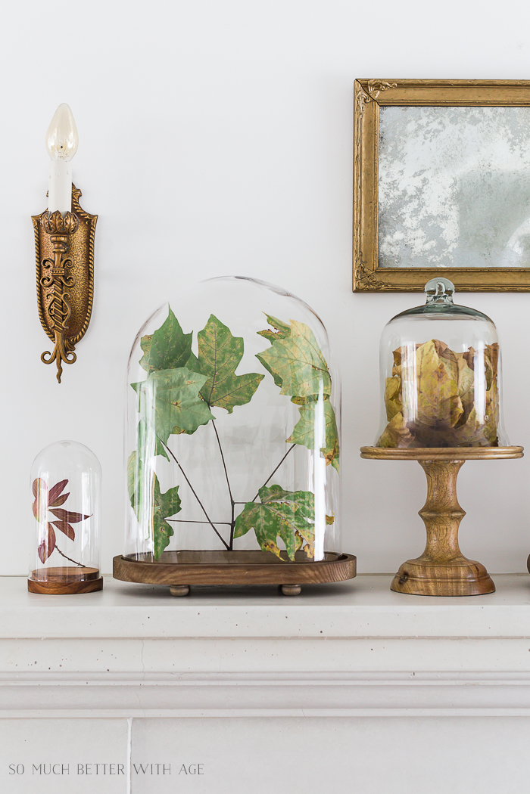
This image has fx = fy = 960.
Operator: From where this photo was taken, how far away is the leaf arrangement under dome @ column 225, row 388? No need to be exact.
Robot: Estimated at 1.2 m.
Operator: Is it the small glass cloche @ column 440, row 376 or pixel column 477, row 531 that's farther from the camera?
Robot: That would be pixel column 477, row 531.
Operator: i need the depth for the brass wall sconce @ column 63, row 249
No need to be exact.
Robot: Its depth is about 1.2 m.
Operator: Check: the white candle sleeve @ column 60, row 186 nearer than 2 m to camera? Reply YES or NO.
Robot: YES
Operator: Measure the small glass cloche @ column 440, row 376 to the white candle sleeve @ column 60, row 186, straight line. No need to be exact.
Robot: 0.5 m or so.
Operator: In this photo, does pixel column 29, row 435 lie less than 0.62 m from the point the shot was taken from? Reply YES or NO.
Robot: NO
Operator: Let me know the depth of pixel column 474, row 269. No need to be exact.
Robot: Estimated at 1.3 m.
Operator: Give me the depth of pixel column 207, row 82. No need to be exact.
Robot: Around 1.3 m.
